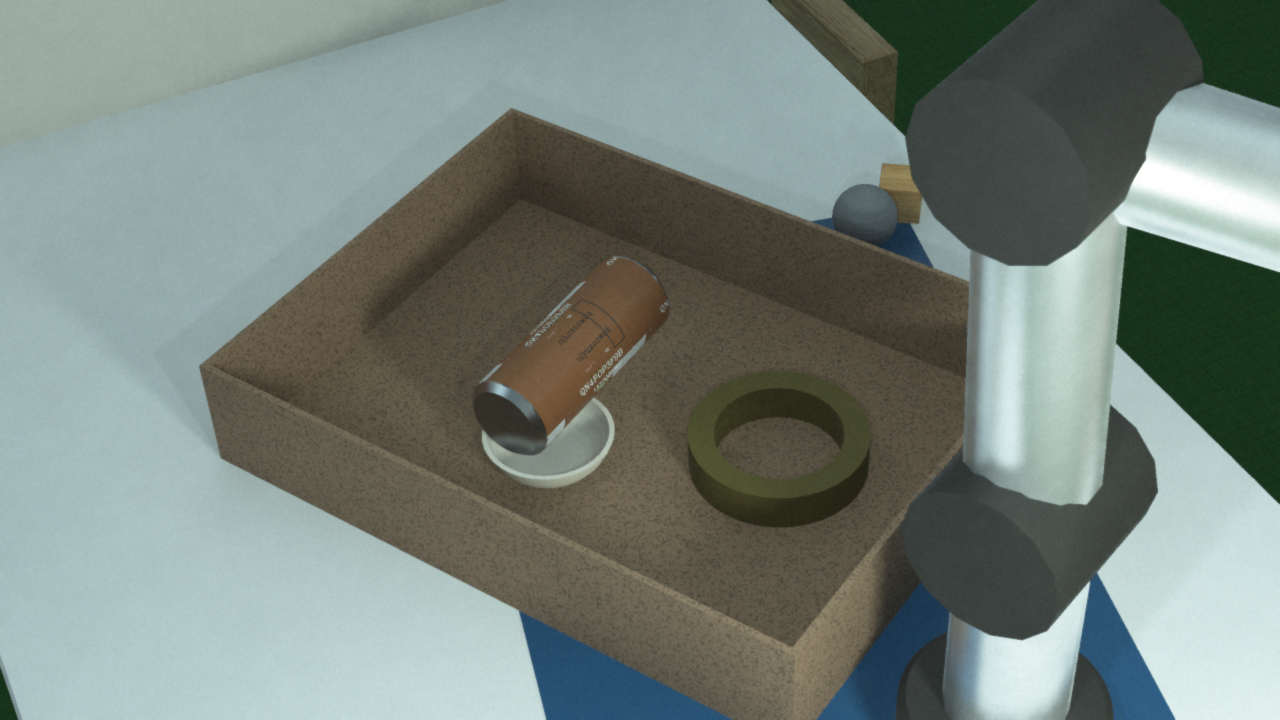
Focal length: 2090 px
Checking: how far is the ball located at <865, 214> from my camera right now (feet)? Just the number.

4.4

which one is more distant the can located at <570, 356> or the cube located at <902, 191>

cube

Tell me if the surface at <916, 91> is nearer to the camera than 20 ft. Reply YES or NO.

YES

